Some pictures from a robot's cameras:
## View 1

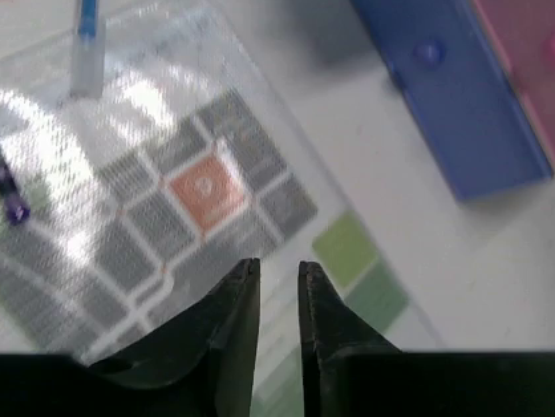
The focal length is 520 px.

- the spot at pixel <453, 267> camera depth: 38.6 centimetres.
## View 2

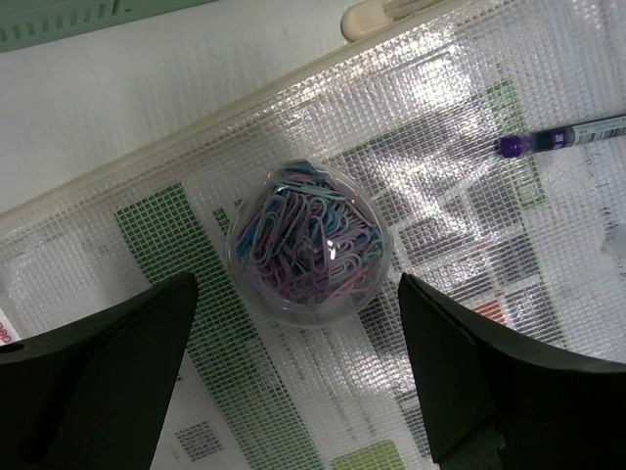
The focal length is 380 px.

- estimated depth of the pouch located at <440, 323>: 10.5 centimetres.
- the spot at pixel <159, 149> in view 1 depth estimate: 28.3 centimetres.
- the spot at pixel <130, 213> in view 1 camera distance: 26.8 centimetres.
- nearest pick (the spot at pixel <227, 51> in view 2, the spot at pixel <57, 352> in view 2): The spot at pixel <57, 352> in view 2.
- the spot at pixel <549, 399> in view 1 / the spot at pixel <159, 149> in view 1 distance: 26.7 centimetres.
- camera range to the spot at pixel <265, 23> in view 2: 17.0 centimetres.
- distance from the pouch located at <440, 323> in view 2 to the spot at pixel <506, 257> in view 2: 10.2 centimetres.
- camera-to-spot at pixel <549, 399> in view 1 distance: 3.2 centimetres.
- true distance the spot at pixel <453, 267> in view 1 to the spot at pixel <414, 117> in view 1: 11.7 centimetres.
